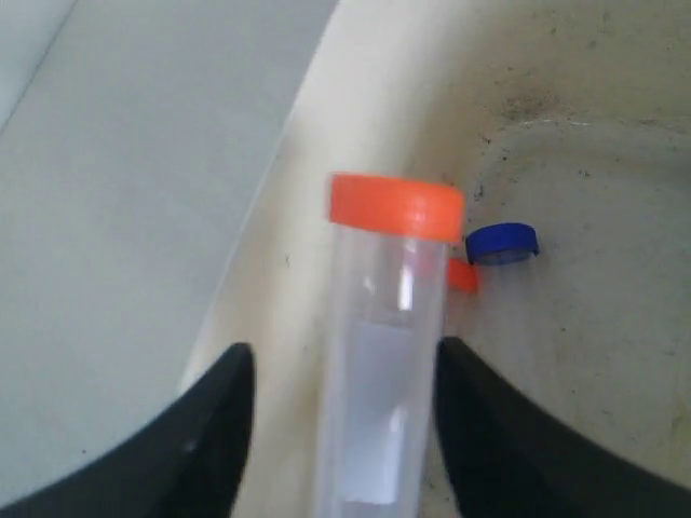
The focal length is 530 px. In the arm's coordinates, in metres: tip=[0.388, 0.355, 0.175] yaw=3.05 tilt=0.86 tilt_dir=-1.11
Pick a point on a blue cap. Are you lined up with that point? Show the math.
Blue cap: at (504, 243)
Spot straight below the gripper: (522, 410)
Gap right in the image ≈ 0.005 m (as if seen from straight overhead; perspective puts the point's pixel left of the landing spot)
Gap up in the image ≈ 0.080 m
Image right, in the arm's axes = (cos(yaw), sin(yaw)) = (cos(3.05), sin(3.05)) = (-0.996, 0.091)
Image up, in the arm's axes = (-sin(yaw), cos(yaw)) = (-0.091, -0.996)
Move = gap right · image right + gap up · image up = 0.005 · (-0.996, 0.091) + 0.080 · (-0.091, -0.996) = (-0.012, -0.079) m
Target = tip + move = (0.388, 0.355) + (-0.012, -0.079) = (0.376, 0.276) m
Distance to move = √((-0.012)² + (-0.079)²) = 0.080 m
Lined up (within 0.02 m)? 0.080 ≥ 0.02, so no
